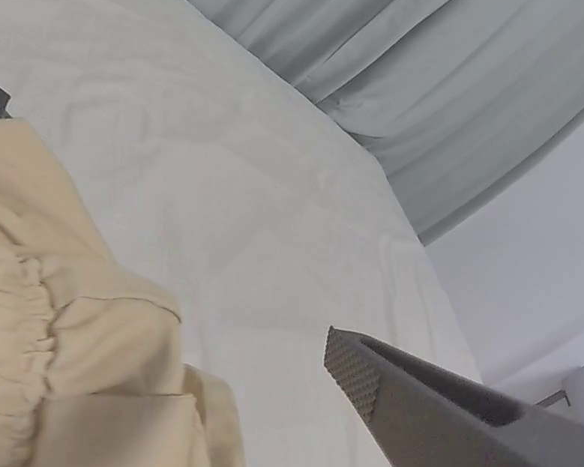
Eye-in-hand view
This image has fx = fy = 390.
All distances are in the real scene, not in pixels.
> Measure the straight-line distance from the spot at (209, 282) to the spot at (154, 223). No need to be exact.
79 millimetres or so.
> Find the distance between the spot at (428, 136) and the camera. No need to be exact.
Roughly 1752 millimetres from the viewpoint.
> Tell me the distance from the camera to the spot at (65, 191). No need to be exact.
The spot at (65, 191) sits about 170 millimetres away.
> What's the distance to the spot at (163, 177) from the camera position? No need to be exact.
401 millimetres.
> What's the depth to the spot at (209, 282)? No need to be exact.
The camera is 379 millimetres from the spot at (209, 282).
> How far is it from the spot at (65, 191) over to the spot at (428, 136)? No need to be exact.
It's about 1783 millimetres.
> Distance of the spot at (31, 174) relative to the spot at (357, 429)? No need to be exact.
Best guess: 461 millimetres.
